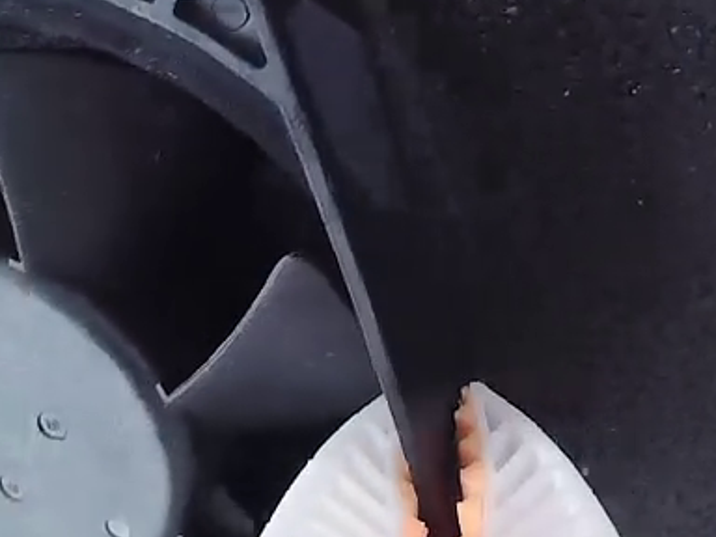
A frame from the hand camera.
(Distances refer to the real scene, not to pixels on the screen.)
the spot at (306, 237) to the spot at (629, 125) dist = 4 cm
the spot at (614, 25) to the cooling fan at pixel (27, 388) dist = 8 cm
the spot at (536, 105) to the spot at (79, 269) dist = 5 cm
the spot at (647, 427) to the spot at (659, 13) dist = 5 cm
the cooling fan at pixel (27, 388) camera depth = 10 cm
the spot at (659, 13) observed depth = 11 cm
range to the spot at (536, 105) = 11 cm
